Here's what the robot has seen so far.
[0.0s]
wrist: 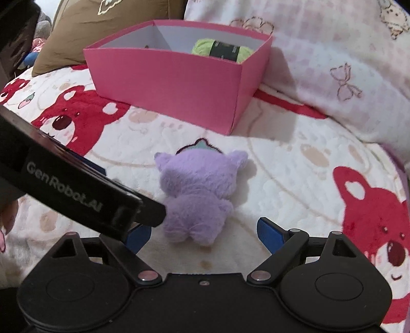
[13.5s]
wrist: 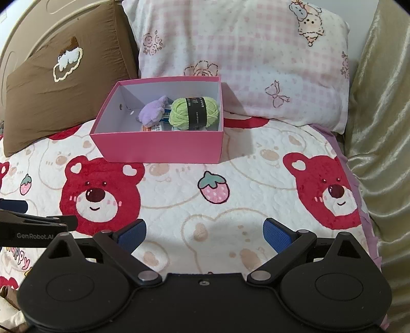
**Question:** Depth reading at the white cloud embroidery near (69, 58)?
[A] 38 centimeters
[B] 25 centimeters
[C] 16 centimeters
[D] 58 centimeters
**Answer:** [A] 38 centimeters

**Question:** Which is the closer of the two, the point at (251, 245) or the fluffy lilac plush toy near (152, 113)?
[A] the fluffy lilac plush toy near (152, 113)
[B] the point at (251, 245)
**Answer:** [B] the point at (251, 245)

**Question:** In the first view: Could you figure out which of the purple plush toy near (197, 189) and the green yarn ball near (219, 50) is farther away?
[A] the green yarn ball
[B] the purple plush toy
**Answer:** [A] the green yarn ball

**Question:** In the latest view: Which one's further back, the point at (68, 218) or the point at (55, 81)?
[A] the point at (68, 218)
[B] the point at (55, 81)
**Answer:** [B] the point at (55, 81)

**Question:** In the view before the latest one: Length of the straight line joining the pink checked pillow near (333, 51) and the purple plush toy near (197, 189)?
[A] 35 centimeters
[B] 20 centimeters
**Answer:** [A] 35 centimeters

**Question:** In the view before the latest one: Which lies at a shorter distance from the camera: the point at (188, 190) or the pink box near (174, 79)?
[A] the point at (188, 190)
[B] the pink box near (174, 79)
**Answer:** [A] the point at (188, 190)

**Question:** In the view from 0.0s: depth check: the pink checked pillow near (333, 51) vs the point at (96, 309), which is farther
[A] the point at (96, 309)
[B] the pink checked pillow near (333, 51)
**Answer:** [B] the pink checked pillow near (333, 51)

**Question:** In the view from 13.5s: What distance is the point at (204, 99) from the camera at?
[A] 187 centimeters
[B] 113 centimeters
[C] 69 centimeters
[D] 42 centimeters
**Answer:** [D] 42 centimeters

